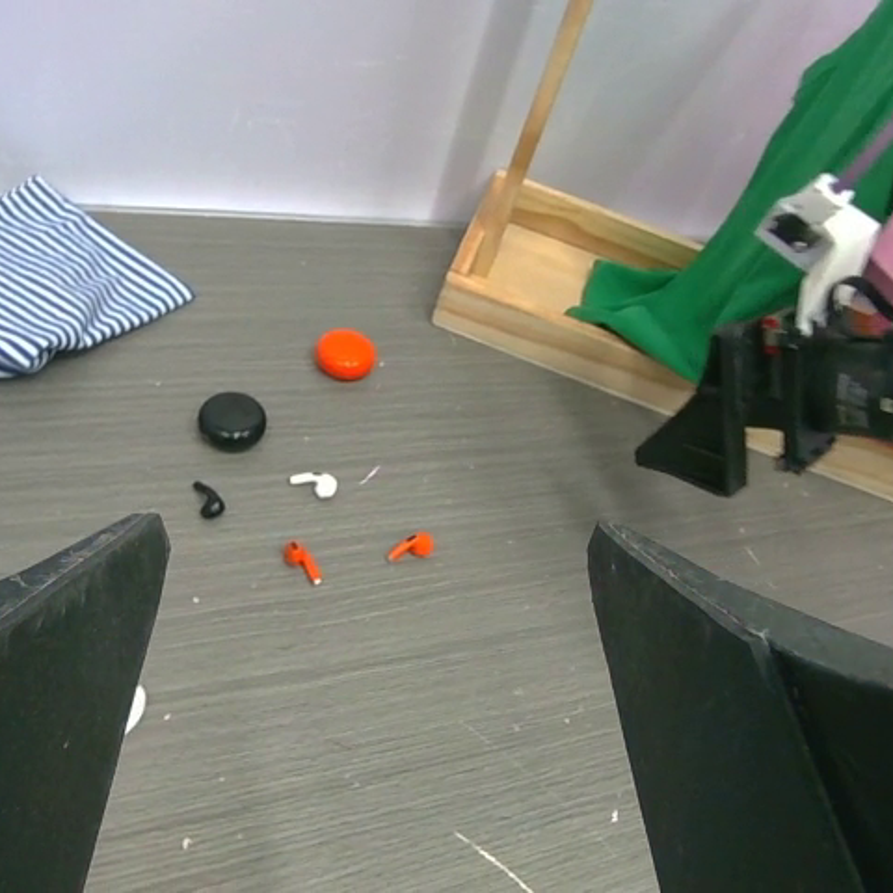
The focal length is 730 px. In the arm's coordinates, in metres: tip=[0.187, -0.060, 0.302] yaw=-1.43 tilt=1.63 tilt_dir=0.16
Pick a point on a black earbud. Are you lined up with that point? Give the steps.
Black earbud: at (213, 506)
Spot straight below the gripper: (252, 872)
Error right in the image ≈ -0.054 m
Error up in the image ≈ 0.211 m
Image right, in the arm's axes = (cos(yaw), sin(yaw)) = (cos(-1.43), sin(-1.43)) = (0.140, -0.990)
Image up, in the arm's axes = (-sin(yaw), cos(yaw)) = (0.990, 0.140)
Move = error right * image right + error up * image up = -0.054 * (0.140, -0.990) + 0.211 * (0.990, 0.140) = (0.201, 0.083) m
New position = tip + move = (0.187, -0.060) + (0.201, 0.083) = (0.388, 0.023) m
Length of the move = sqrt(0.201^2 + 0.083^2) = 0.217 m
Lined up (within 0.02 m)? 0.217 >= 0.02, so no
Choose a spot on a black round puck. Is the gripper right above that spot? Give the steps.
Black round puck: at (229, 417)
Spot straight below the gripper: (252, 872)
Error right in the image ≈ -0.054 m
Error up in the image ≈ 0.280 m
Image right, in the arm's axes = (cos(yaw), sin(yaw)) = (cos(-1.43), sin(-1.43)) = (0.140, -0.990)
Image up, in the arm's axes = (-sin(yaw), cos(yaw)) = (0.990, 0.140)
Move = error right * image right + error up * image up = -0.054 * (0.140, -0.990) + 0.280 * (0.990, 0.140) = (0.270, 0.093) m
New position = tip + move = (0.187, -0.060) + (0.270, 0.093) = (0.457, 0.033) m
Length of the move = sqrt(0.270^2 + 0.093^2) = 0.286 m
Lined up (within 0.02 m)? 0.286 >= 0.02, so no
